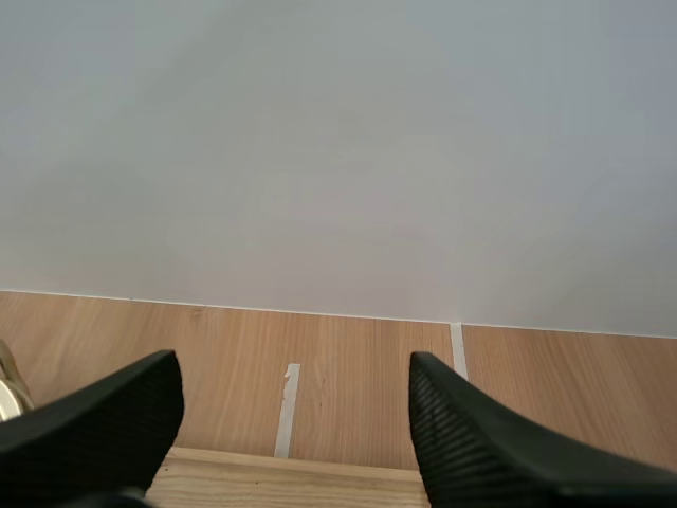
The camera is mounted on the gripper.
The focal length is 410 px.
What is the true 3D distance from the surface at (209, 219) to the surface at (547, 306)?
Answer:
In the real scene, the surface at (209, 219) and the surface at (547, 306) are separated by 32.3 centimeters, point to point.
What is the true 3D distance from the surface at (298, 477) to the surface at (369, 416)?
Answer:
In the real scene, the surface at (298, 477) and the surface at (369, 416) are separated by 8.1 centimeters, point to point.
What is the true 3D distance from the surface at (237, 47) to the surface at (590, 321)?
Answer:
In the real scene, the surface at (237, 47) and the surface at (590, 321) are separated by 40.6 centimeters, point to point.
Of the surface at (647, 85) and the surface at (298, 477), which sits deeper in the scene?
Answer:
Out of the surface at (647, 85) and the surface at (298, 477), the one further from the camera is the surface at (298, 477).
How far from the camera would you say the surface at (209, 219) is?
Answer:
Looking through the camera, the surface at (209, 219) is about 33.0 centimeters away.
